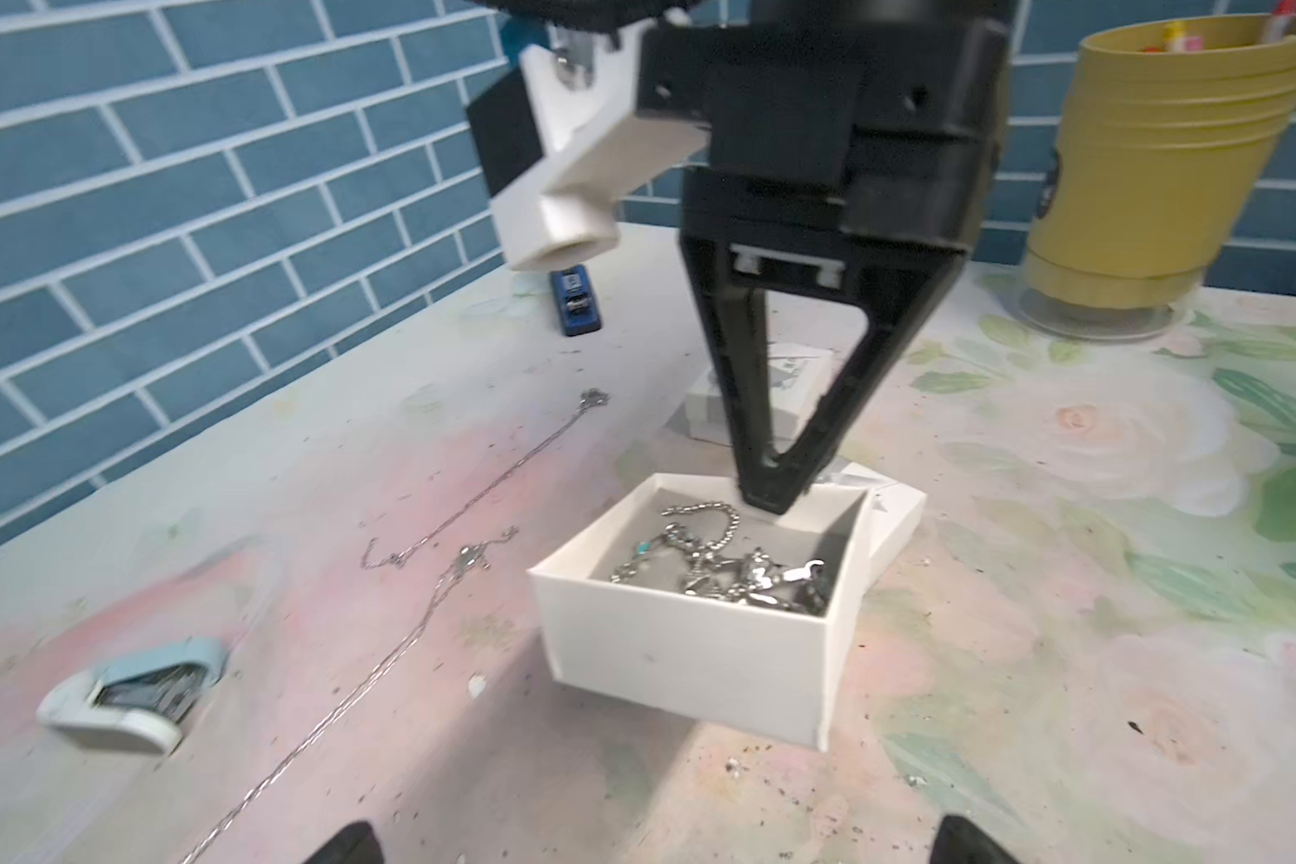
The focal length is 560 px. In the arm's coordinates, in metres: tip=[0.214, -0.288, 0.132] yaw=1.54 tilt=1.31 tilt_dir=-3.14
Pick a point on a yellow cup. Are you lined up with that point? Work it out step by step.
Yellow cup: at (1167, 150)
Where the gripper would land if lowered straight down: below the picture
Error right in the picture ≈ 0.295 m
Error up in the picture ≈ 0.330 m
Picture right, in the arm's axes = (cos(yaw), sin(yaw)) = (cos(1.54), sin(1.54)) = (0.031, 1.000)
Picture up, in the arm's axes = (-sin(yaw), cos(yaw)) = (-1.000, 0.031)
Move = error right × picture right + error up × picture up = 0.295 × (0.031, 1.000) + 0.330 × (-1.000, 0.031) = (-0.321, 0.305) m
New position = tip + move = (0.214, -0.288) + (-0.321, 0.305) = (-0.107, 0.017) m
Distance to move = √((-0.321)² + 0.305²) = 0.443 m
Lined up (within 0.02 m)? 0.443 ≥ 0.02, so no
